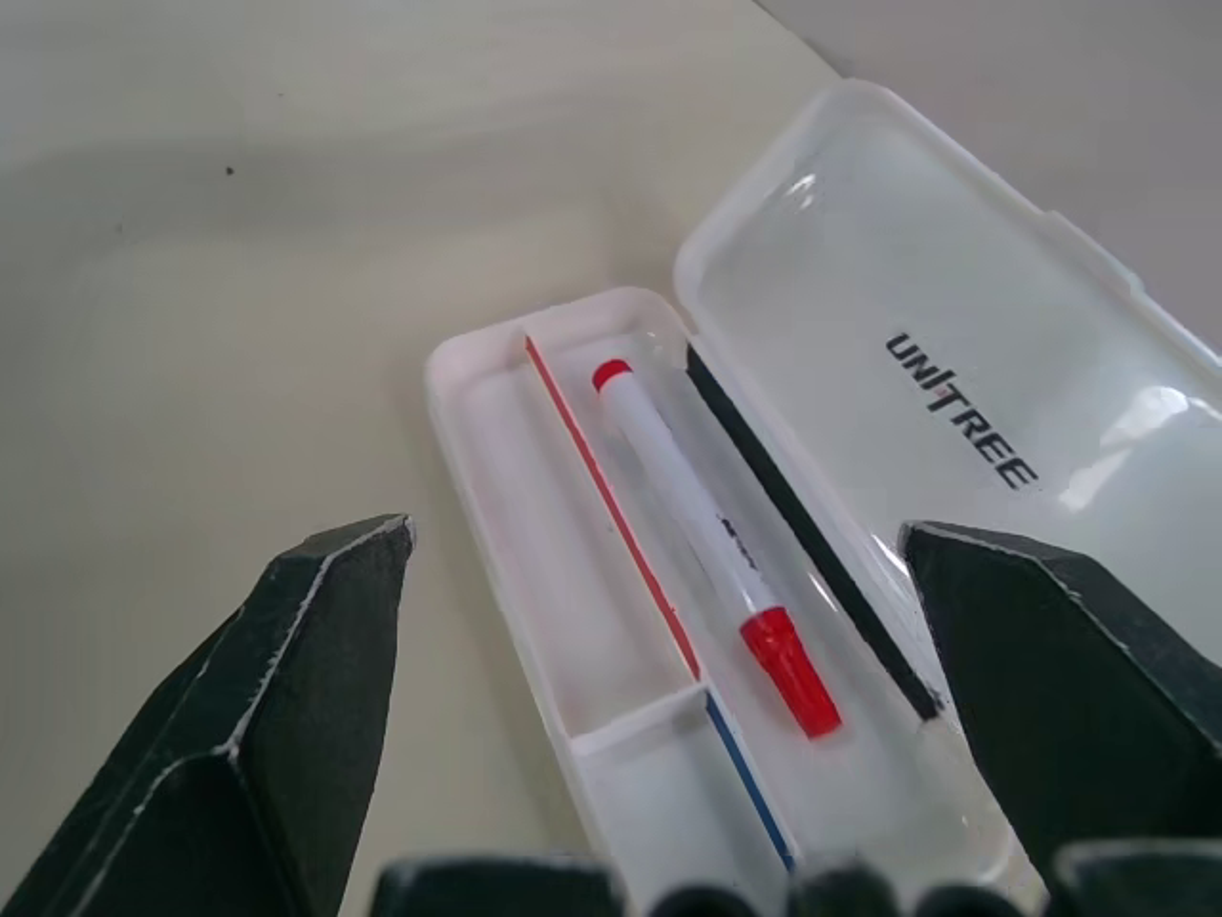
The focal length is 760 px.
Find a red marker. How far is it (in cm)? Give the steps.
Position in the image: (749, 600)
Endpoints: (603, 366), (830, 730)
Apparent size = √((830 − 603)² + (730 − 366)²) = 429 px
Physical size ≈ 12.3 cm
Depth = focal length × physical size ÷ apparent size = 760 × 12.3 ÷ 429 = 21.8 cm
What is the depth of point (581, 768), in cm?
18.3
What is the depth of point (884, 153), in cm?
21.3
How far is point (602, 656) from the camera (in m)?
0.201
